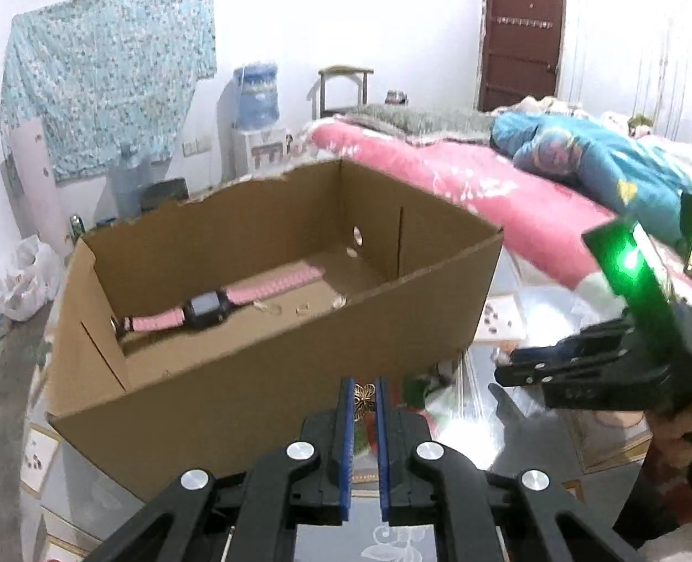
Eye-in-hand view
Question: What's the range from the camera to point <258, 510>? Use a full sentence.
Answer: The picture puts point <258, 510> at a depth of 5.6 centimetres.

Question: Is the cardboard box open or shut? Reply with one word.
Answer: Open

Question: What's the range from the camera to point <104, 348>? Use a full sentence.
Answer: From the lens, point <104, 348> is about 22.4 centimetres away.

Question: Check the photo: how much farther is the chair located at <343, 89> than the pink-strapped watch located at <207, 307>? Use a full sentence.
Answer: With the pink-strapped watch located at <207, 307> set to zero depth, the chair located at <343, 89> sits at 177.1 centimetres.

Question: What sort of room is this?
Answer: It looks like a bedroom with white walls.

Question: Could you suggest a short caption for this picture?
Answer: Robot gripper beside a cardboard box

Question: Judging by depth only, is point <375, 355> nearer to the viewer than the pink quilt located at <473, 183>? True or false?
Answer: True.

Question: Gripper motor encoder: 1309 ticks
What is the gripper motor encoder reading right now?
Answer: The gripper motor encoder reads 1309 ticks.

